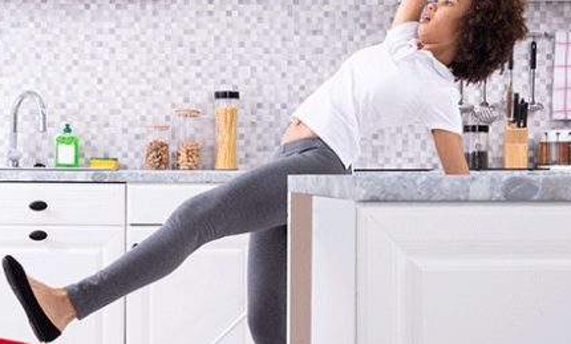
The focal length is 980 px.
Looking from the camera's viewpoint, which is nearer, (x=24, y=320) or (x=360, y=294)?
(x=360, y=294)

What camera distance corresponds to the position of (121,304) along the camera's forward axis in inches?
128

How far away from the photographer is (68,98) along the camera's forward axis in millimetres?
3930

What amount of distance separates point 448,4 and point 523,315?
1.31m

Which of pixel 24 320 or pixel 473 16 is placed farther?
pixel 24 320

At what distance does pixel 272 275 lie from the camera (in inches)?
98.7

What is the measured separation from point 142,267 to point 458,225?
3.65 ft

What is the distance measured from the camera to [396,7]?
13.4 feet

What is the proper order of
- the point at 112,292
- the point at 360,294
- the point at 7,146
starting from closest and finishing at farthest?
the point at 360,294 → the point at 112,292 → the point at 7,146

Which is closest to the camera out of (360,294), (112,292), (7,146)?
(360,294)

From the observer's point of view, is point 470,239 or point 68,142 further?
point 68,142

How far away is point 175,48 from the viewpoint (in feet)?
13.0

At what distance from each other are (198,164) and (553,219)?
9.30 ft

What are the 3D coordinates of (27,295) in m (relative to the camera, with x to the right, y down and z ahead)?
(-0.54, 0.26, 2.03)

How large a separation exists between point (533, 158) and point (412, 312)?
125 inches

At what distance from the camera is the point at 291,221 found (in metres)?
1.58

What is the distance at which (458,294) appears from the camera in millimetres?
1118

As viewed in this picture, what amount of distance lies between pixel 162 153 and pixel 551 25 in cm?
170

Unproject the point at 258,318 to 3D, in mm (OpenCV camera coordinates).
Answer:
(-70, 375, 2511)

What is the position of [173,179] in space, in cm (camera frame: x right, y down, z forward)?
(-38, 3, 331)

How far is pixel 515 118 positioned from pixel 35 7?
201cm

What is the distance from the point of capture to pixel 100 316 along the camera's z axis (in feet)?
10.6

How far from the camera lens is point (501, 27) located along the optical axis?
2280 millimetres
